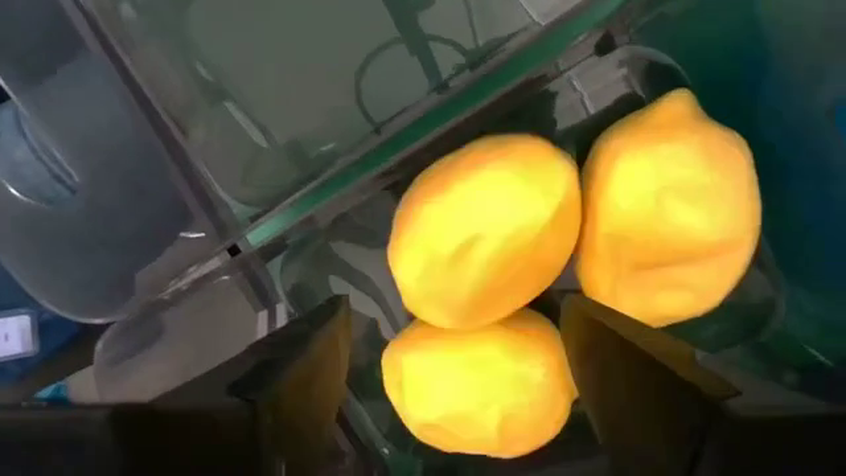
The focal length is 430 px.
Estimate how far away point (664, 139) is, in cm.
11.7
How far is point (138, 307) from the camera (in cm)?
12.9
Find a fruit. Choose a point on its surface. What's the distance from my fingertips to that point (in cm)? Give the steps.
Where the fingertips would meet: pixel (464, 312), depth ≈ 10.9 cm
Fruit: pixel (670, 225), depth ≈ 11.5 cm
Ahead = object depth - fingertip depth = 11.5 - 10.9 = 0.6 cm
Right of the fingertips ≈ 5.6 cm
Down from the fingertips ≈ -2.2 cm
Total distance = √(ahead² + right² + down²) = √(0.6² + 5.6² + (-2.2)²) = 6.0 cm
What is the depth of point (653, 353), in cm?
7.5
